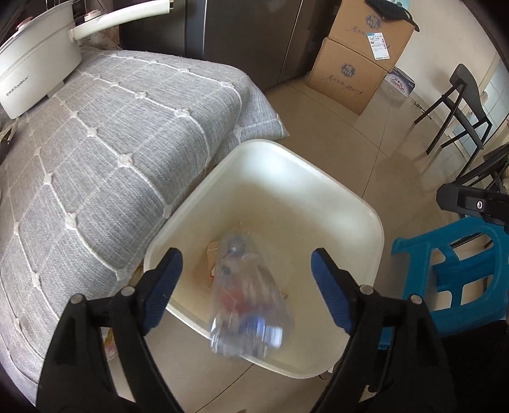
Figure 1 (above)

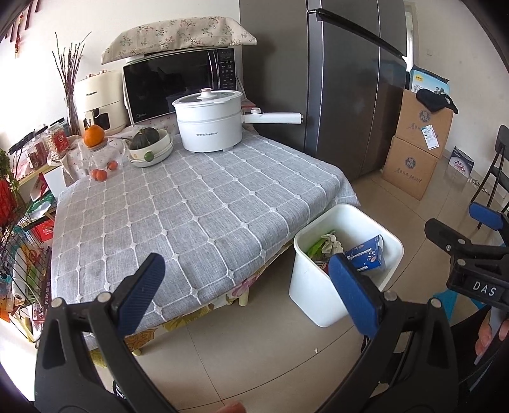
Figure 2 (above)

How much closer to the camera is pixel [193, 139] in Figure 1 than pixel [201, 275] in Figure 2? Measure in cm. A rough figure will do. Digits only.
14
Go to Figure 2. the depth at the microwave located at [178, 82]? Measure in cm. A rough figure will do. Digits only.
62
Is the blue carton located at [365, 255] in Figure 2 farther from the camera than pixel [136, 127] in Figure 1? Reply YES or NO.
YES
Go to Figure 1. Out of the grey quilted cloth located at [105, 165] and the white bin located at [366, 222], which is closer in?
grey quilted cloth
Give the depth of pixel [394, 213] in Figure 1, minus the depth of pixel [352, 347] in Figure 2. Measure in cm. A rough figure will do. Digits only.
19
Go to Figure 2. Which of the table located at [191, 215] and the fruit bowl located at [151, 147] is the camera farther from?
fruit bowl
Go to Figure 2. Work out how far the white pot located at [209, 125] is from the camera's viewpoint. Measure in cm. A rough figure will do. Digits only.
55
